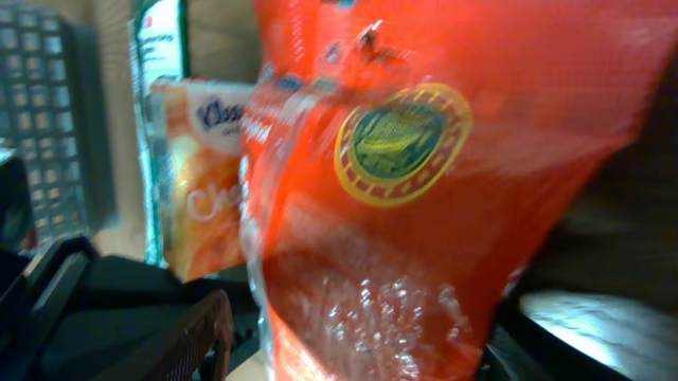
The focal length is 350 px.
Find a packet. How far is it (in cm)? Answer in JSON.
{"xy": [194, 132], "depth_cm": 11.9}
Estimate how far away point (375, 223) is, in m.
0.077
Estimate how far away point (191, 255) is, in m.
0.130
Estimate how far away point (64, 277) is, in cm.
13.7
